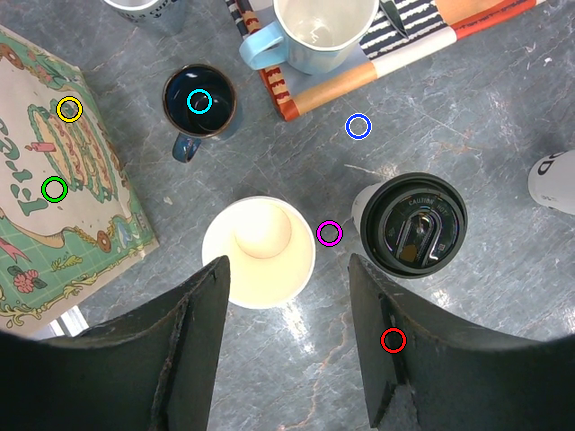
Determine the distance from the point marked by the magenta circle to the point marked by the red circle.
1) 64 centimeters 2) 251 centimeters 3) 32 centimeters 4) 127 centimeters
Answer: 3)
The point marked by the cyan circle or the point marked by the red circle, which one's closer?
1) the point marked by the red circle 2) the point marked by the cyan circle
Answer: 1)
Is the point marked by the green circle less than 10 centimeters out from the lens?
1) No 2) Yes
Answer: 1)
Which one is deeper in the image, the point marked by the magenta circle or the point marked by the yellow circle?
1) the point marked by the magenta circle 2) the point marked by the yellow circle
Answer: 1)
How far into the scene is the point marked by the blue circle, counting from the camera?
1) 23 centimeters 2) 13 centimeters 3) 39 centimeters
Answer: 3)
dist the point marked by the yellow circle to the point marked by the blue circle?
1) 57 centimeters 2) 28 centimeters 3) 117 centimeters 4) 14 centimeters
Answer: 2)
